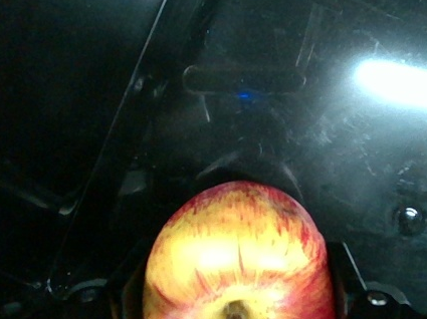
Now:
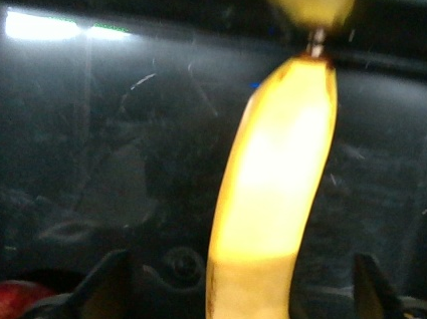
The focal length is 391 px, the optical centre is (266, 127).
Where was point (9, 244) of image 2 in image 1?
[254, 157]
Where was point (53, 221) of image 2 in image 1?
[307, 146]
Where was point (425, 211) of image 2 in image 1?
out of view
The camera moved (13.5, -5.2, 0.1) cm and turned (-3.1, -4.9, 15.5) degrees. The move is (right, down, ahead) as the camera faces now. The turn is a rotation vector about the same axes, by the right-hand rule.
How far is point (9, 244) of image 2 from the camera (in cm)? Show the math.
Match in image 1: (254, 157)
Lens distortion: small
Without the rotation = (254, 157) rotated by (3.1, 4.9, -15.5) degrees = (293, 134)
Parallax in x = 293 − 9 = 284 px
Pixels from centre = 293 − 266 = 27 px
Depth = (focal length × move right − pixels from centre × move ahead) / parallax = (391 × 13.5 − 27 × 0.1) / 284 = (5278.5 − 2.7) / 284 = 5275.8 / 284 = 18.6 cm
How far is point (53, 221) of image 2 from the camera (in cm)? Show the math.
Match in image 1: (307, 146)
Lens distortion: small
Without the rotation = (307, 146) rotated by (3.1, 4.9, -15.5) degrees = (342, 109)
Parallax in x = 342 − 53 = 289 px
Pixels from centre = 342 − 266 = 76 px
Depth = (focal length × move right − pixels from centre × move ahead) / parallax = (391 × 13.5 − 76 × 0.1) / 289 = (5278.5 − 7.6) / 289 = 5270.9 / 289 = 18.2 cm
